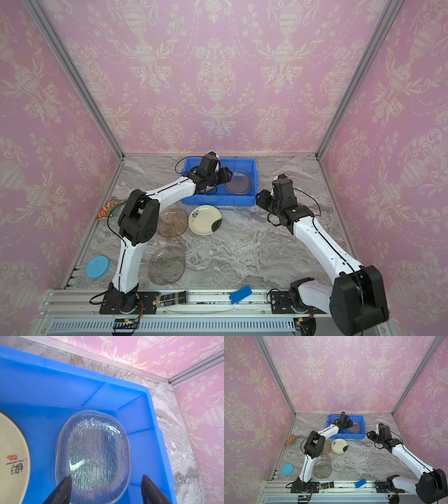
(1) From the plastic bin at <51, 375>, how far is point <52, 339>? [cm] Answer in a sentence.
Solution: Point <52, 339> lies at a distance from the plastic bin at <51, 375> of about 19.0 centimeters.
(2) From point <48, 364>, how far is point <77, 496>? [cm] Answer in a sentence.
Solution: Point <77, 496> lies at a distance from point <48, 364> of about 16.3 centimeters.
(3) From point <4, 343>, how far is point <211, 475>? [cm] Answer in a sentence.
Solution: Point <211, 475> lies at a distance from point <4, 343> of about 75.5 centimeters.
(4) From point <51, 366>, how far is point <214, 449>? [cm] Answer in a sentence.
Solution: Point <214, 449> lies at a distance from point <51, 366> of about 63.2 centimeters.
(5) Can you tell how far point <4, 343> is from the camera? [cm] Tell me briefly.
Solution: The camera depth at point <4, 343> is 17.9 centimeters.
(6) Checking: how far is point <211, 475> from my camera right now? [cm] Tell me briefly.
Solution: The range from the camera to point <211, 475> is 49.8 centimeters.
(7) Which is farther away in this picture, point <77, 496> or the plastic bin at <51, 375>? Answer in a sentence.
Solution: As for point <77, 496> and the plastic bin at <51, 375>, the farther away is point <77, 496>.
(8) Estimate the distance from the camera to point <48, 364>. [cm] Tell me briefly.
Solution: The camera is separated from point <48, 364> by 11.4 centimeters.
